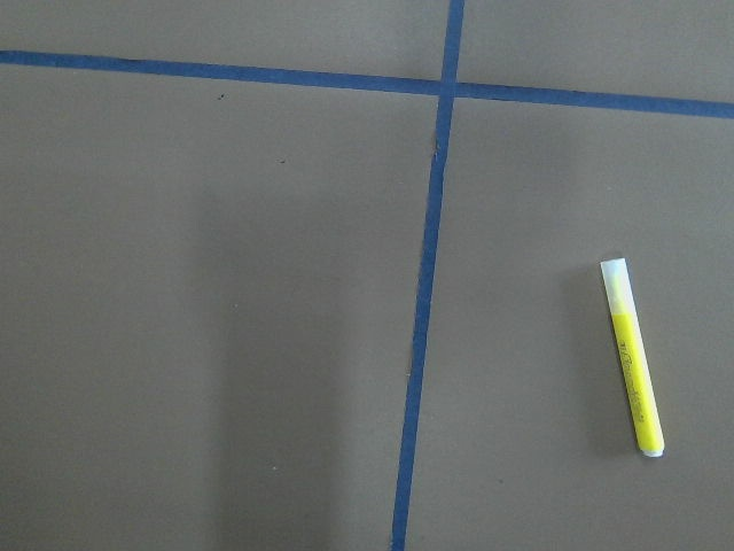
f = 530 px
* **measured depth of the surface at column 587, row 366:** 36.4 centimetres
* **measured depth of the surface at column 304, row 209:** 37.6 centimetres
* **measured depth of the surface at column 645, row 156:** 35.8 centimetres
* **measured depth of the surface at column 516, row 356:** 36.7 centimetres
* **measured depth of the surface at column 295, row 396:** 37.9 centimetres
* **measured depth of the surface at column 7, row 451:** 39.5 centimetres
